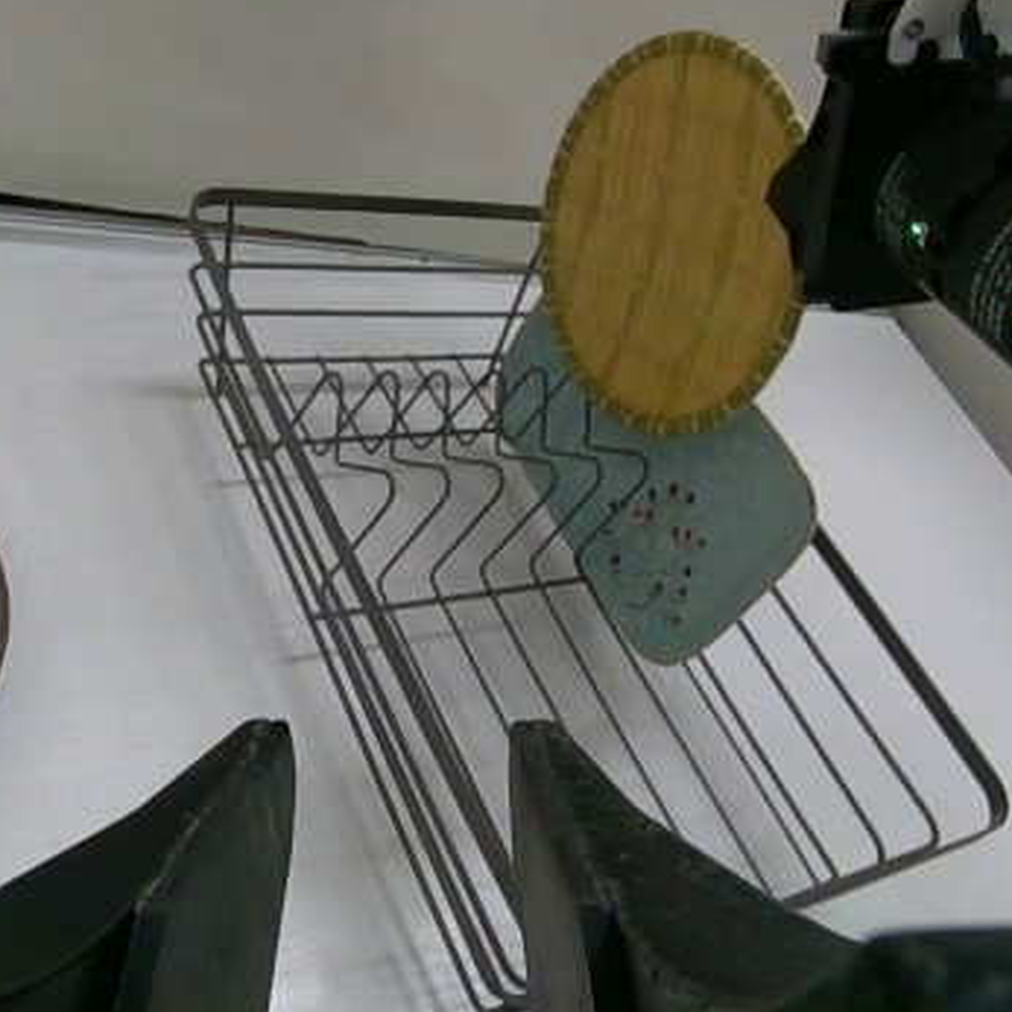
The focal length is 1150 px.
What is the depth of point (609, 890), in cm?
8.7
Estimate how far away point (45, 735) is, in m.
0.462
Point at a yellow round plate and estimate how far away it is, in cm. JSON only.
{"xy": [671, 282], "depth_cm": 52.9}
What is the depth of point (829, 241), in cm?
37.2
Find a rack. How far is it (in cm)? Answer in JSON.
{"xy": [805, 756], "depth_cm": 61.1}
